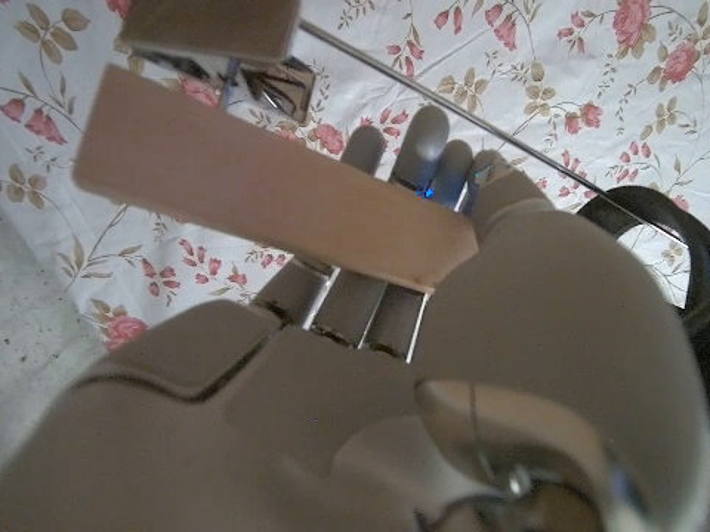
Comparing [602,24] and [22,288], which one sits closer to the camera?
[602,24]

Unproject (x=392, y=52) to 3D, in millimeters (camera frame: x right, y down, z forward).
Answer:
(51, -255, 431)

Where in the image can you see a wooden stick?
(264,186)

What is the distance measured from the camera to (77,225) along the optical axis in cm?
50.0

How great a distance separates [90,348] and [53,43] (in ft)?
1.629

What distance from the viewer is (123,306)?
556mm

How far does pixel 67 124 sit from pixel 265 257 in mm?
268

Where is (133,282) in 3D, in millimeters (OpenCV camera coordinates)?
(-327, 25, 541)

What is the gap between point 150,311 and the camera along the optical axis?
0.561 metres

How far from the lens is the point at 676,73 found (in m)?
0.446

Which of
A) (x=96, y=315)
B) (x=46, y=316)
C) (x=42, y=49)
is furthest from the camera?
(x=46, y=316)

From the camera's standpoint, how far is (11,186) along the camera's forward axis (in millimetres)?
472

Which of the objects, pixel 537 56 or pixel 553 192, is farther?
pixel 553 192

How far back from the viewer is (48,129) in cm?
45.3

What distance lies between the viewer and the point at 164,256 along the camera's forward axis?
1.720 feet

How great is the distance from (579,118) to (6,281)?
0.861 metres

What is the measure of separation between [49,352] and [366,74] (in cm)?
66.0

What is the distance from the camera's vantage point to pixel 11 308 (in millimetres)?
569
